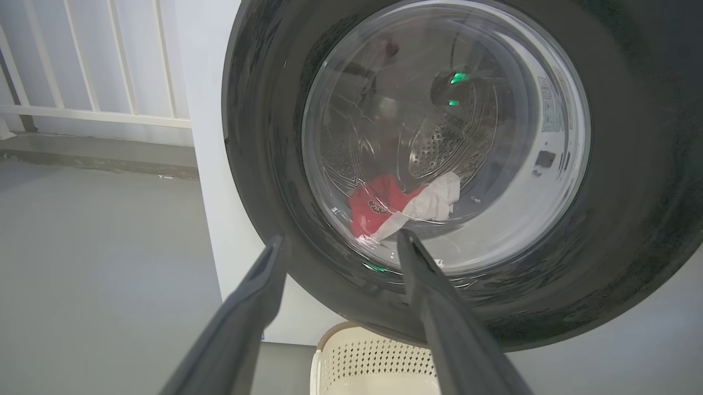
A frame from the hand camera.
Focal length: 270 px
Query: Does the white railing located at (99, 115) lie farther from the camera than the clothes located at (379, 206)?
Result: Yes.
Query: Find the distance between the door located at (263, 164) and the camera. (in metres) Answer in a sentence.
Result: The camera is separated from the door located at (263, 164) by 0.330 m.
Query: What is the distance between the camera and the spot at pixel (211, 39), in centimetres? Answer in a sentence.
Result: Along the camera's viewing axis, the spot at pixel (211, 39) is 28.3 cm out.
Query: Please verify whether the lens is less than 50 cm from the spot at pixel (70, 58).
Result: No.
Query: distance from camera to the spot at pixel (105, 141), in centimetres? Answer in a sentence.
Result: The estimated depth of the spot at pixel (105, 141) from the camera is 112.4 cm.
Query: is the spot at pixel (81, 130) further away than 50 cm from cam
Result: Yes.
